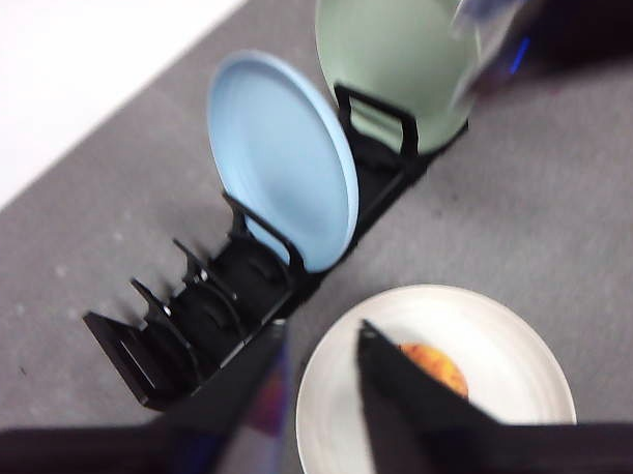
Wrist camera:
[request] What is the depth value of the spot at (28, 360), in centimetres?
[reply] 53.8 centimetres.
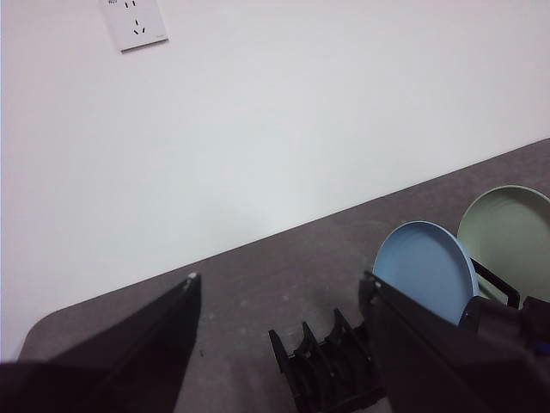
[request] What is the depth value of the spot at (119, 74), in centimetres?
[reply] 71.1 centimetres.
